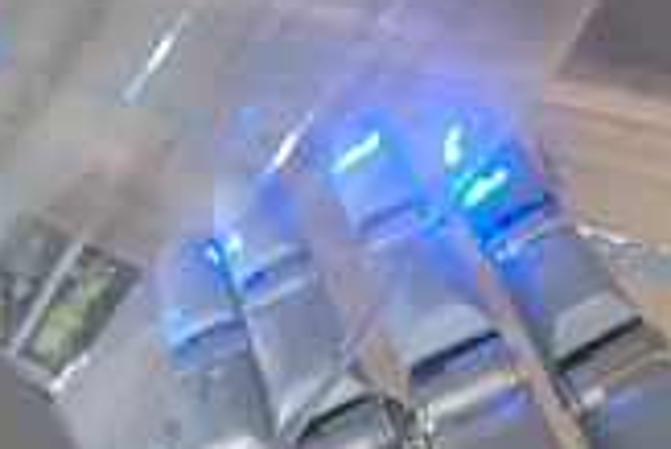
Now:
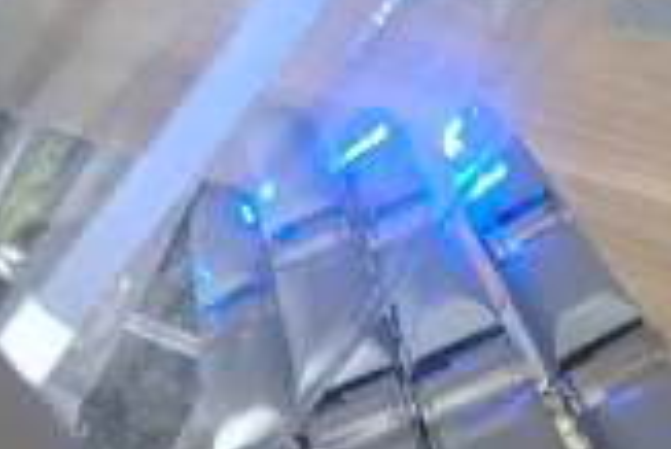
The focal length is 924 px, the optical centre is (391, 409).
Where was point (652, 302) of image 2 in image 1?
out of view
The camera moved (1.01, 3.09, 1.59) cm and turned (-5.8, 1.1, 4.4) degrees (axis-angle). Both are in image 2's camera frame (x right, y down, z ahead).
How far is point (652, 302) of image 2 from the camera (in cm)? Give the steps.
Match in image 1: out of view, so can't triangulate
Depth by eye ≈ 43.4 cm
